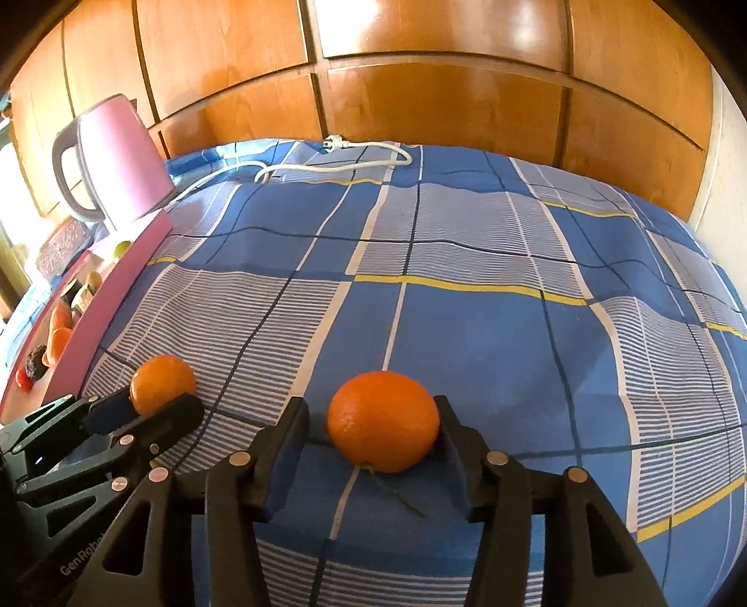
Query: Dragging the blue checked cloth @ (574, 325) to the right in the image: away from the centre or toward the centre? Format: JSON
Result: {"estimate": "away from the centre"}
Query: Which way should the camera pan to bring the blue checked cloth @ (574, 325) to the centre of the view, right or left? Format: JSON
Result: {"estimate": "right"}
